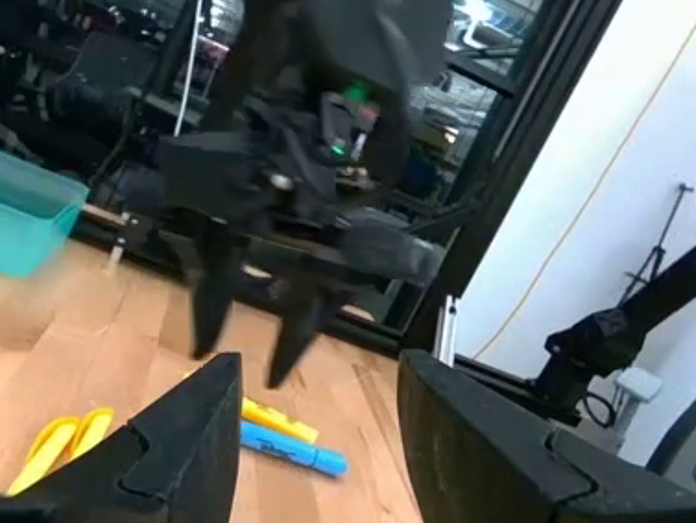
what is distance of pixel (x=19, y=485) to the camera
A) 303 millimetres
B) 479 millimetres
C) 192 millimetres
A
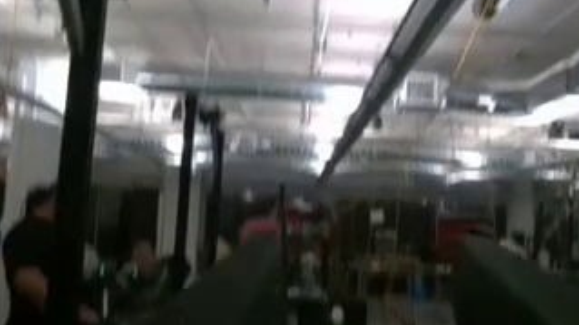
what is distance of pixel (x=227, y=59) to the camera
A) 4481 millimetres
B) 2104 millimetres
A
